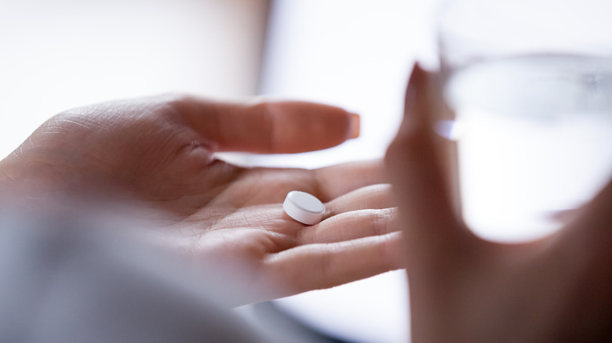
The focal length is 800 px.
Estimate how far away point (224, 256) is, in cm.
23.3
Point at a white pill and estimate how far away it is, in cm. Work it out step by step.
Position in the image: (304, 207)
Edges: (285, 199), (322, 216)
Apparent size = sqrt((322 - 285)**2 + (216 - 199)**2) = 41 px
True size ~ 1.3 cm
Distance from the camera = focal length * true size / apparent size = 800 * 1.3 / 41 = 25.4 cm
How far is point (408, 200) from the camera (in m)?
0.185
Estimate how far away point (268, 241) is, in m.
0.236
